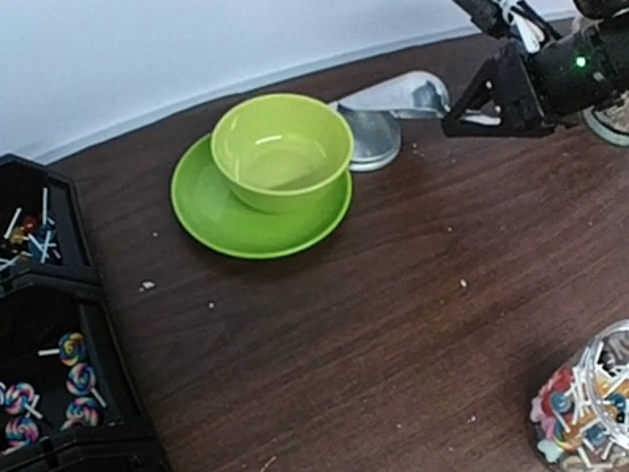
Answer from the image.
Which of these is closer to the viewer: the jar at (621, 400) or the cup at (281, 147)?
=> the jar
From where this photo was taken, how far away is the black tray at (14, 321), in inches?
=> ~12.7 in
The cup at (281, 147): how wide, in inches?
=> ~4.5 in
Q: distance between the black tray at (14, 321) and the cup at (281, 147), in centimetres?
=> ~26.6 cm
